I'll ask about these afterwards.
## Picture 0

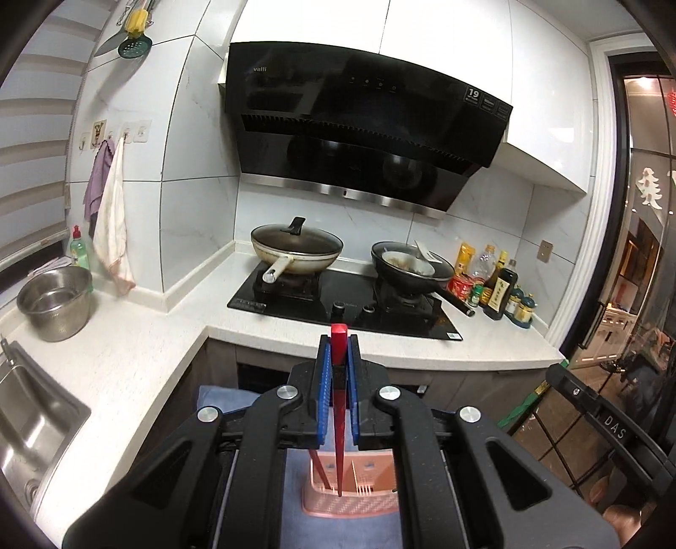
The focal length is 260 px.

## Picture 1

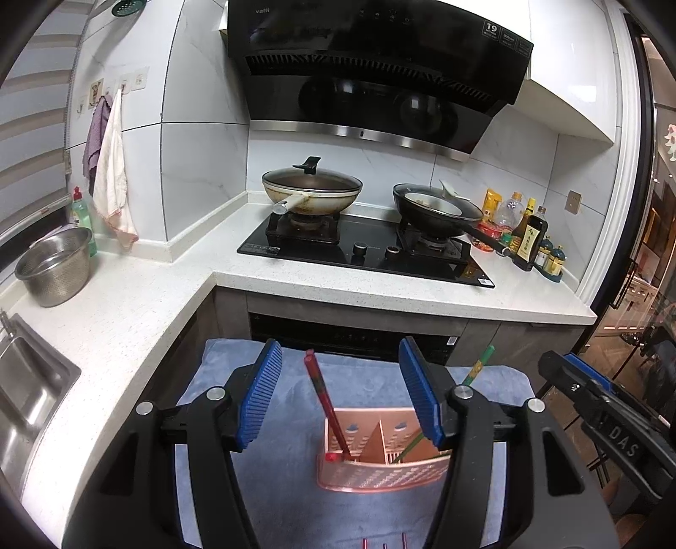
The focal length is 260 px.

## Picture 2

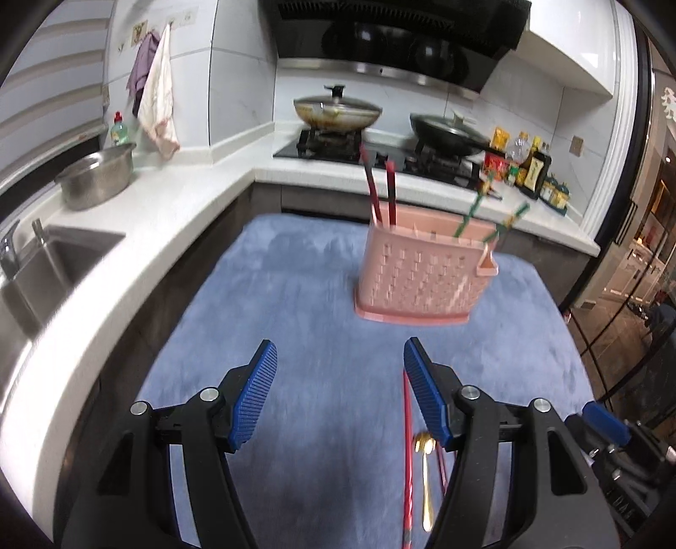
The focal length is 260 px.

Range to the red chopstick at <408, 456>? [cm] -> 21.8 cm
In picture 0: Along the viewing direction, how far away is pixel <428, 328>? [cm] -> 82.1 cm
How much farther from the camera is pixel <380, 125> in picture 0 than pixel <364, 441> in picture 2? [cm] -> 45.1 cm
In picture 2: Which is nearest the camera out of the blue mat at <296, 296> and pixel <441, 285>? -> pixel <441, 285>
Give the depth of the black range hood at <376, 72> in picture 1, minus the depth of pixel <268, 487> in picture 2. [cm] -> 45.4 cm
